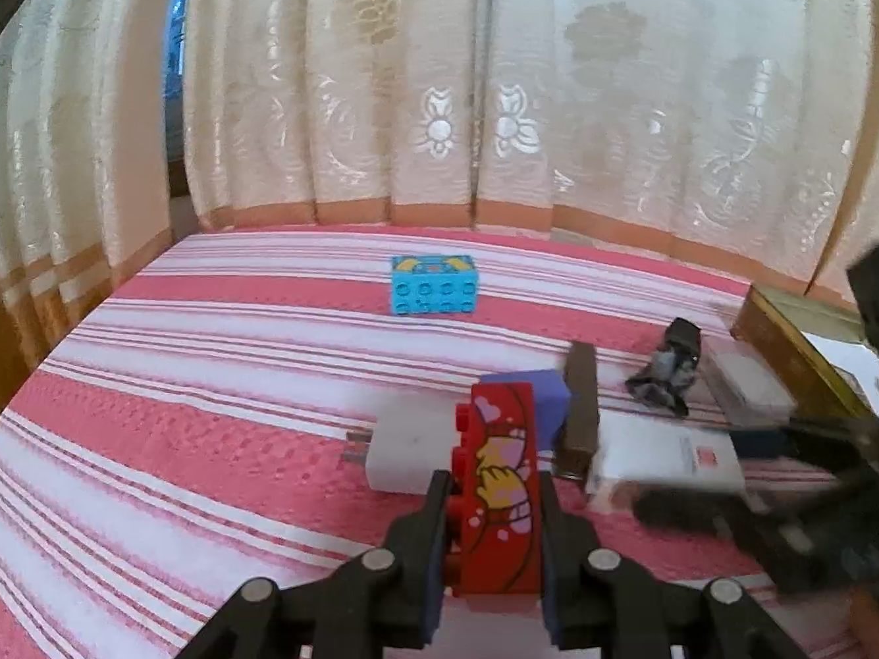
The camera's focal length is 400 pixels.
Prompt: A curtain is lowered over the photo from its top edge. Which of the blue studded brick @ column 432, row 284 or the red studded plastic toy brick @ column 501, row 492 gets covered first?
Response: the blue studded brick

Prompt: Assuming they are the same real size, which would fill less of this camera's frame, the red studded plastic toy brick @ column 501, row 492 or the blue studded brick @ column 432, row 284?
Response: the blue studded brick

